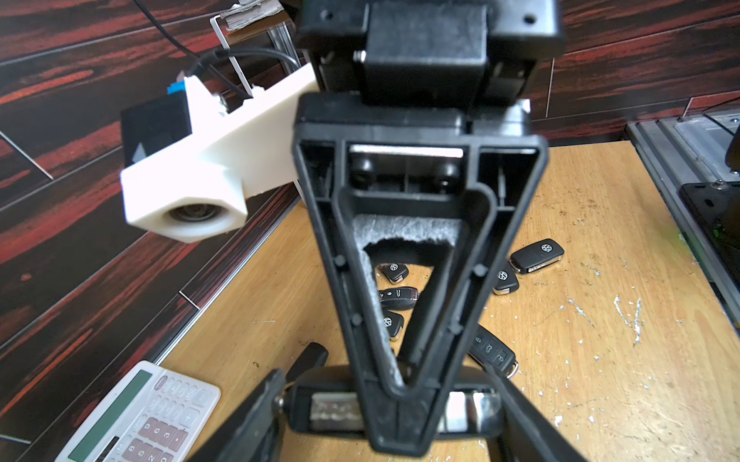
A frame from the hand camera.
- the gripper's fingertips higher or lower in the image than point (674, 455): Higher.
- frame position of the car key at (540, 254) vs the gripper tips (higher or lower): Higher.
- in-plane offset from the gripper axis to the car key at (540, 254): Right by 218 mm, down by 93 mm.
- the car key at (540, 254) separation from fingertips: 336 mm.
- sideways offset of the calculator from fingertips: Left by 293 mm.
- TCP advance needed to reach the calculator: 126 mm.
